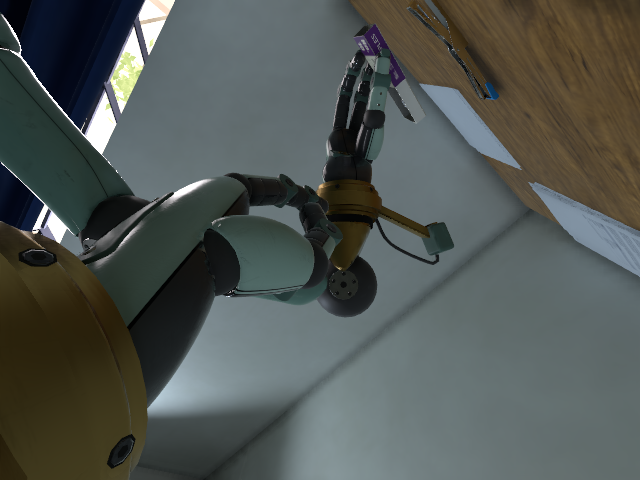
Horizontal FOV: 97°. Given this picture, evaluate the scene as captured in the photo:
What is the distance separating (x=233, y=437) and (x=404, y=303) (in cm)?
102.0

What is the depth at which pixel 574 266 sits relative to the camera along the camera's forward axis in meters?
0.667

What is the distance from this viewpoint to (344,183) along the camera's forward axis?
0.783 ft

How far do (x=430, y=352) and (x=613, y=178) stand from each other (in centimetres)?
63.4

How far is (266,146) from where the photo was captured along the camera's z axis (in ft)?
2.193

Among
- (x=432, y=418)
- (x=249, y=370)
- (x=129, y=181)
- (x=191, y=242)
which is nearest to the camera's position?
(x=191, y=242)

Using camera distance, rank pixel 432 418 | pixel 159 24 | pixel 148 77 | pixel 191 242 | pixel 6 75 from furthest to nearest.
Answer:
pixel 159 24 → pixel 432 418 → pixel 148 77 → pixel 6 75 → pixel 191 242

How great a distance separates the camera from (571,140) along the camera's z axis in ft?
1.185

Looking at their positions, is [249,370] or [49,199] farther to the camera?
[249,370]

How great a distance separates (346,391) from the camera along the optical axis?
40.15 inches

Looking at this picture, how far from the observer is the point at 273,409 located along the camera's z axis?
1219 millimetres

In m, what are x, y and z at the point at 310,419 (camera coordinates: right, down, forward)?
(-0.036, 0.686, 1.089)

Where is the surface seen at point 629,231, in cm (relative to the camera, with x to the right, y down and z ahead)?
(47.8, -1.3, 44.0)

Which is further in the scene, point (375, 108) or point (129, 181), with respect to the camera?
point (129, 181)

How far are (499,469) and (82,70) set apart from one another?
112.0 cm

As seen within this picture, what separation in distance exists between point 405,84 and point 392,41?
376 mm

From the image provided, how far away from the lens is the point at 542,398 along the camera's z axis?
0.588 m

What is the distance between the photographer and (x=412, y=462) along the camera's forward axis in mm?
721

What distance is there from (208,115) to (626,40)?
25.12 inches

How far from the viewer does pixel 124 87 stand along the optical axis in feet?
13.855

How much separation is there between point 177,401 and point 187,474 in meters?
0.632

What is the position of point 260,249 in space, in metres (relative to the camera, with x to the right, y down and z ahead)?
(-0.017, 0.003, 0.081)

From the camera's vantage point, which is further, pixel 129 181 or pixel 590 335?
pixel 129 181
